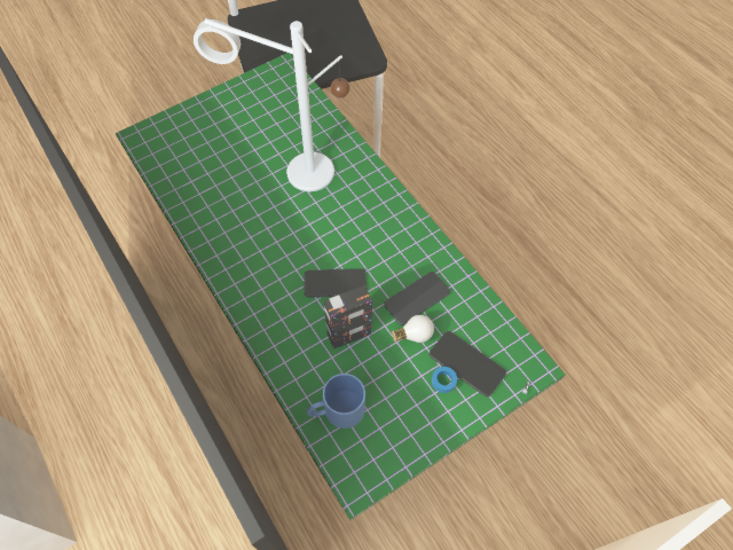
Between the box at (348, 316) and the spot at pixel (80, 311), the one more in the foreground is the box at (348, 316).
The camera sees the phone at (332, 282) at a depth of 151cm.
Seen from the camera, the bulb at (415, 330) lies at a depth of 140cm.
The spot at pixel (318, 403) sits 129cm from the camera.
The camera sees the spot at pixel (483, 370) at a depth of 141cm.
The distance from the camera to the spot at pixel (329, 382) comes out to 131cm.
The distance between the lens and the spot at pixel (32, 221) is 232cm.
